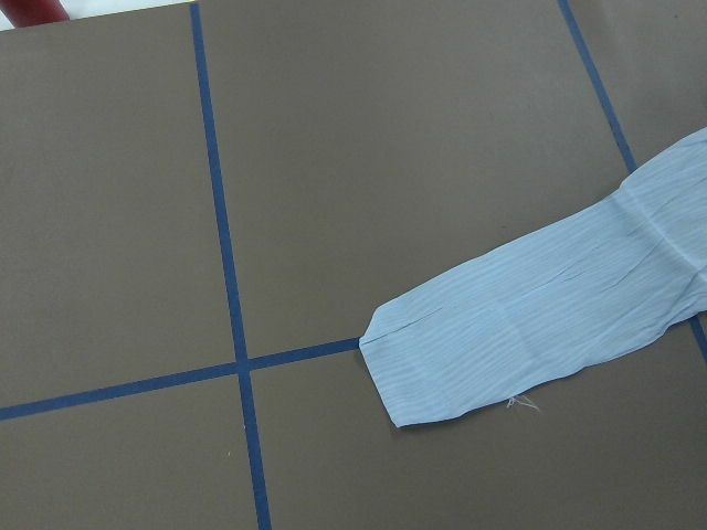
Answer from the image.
How far away does the surface at 663,165 sit from the point where this was shot in inches? Round it. Reply in plain English.

Depth: 20 inches.

distance camera the surface at 484,330
Measure in inches. Round it. Reply in plain English.

The depth is 18 inches.

How far is the surface at 303,214 away from the surface at 484,330 in inches? Round it. Reply in plain English.

It comes to 8 inches.

